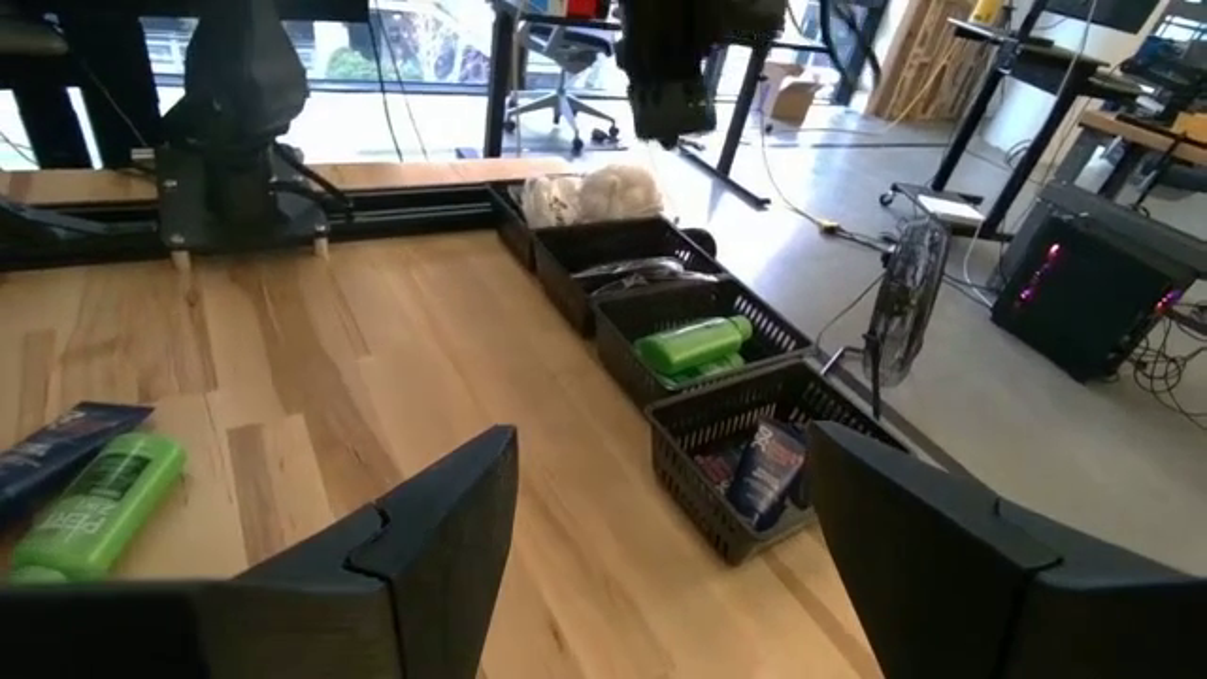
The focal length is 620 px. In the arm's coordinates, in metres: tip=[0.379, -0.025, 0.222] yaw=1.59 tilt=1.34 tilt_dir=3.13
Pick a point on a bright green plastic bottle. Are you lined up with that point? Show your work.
Bright green plastic bottle: at (68, 549)
Going straight down, the gripper lands: below the picture
Offset right in the picture ≈ -0.238 m
Offset up in the picture ≈ 0.096 m
Picture right, in the arm's axes = (cos(yaw), sin(yaw)) = (cos(1.59), sin(1.59)) = (-0.019, 1.000)
Picture up, in the arm's axes = (-sin(yaw), cos(yaw)) = (-1.000, -0.019)
Move = offset right × picture right + offset up × picture up = -0.238 × (-0.019, 1.000) + 0.096 × (-1.000, -0.019) = (-0.091, -0.240) m
New position = tip + move = (0.379, -0.025) + (-0.091, -0.240) = (0.288, -0.265) m
Length of the move = √((-0.091)² + (-0.240)²) = 0.257 m
Lined up (within 0.02 m)? 0.257 ≥ 0.02, so no
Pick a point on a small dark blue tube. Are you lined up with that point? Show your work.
Small dark blue tube: at (48, 459)
Going straight down, the gripper lands: below the picture
Offset right in the picture ≈ -0.284 m
Offset up in the picture ≈ 0.146 m
Picture right, in the arm's axes = (cos(yaw), sin(yaw)) = (cos(1.59), sin(1.59)) = (-0.019, 1.000)
Picture up, in the arm's axes = (-sin(yaw), cos(yaw)) = (-1.000, -0.019)
Move = offset right × picture right + offset up × picture up = -0.284 × (-0.019, 1.000) + 0.146 × (-1.000, -0.019) = (-0.141, -0.287) m
New position = tip + move = (0.379, -0.025) + (-0.141, -0.287) = (0.238, -0.312) m
Length of the move = √((-0.141)² + (-0.287)²) = 0.320 m
Lined up (within 0.02 m)? 0.320 ≥ 0.02, so no
